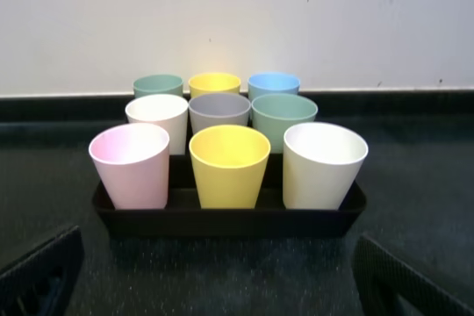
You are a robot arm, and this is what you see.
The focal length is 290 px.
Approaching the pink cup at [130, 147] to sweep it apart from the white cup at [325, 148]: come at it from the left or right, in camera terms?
right

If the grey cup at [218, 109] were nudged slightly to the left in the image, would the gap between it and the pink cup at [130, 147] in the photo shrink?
yes

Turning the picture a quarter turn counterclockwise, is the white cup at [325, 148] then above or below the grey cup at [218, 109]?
above

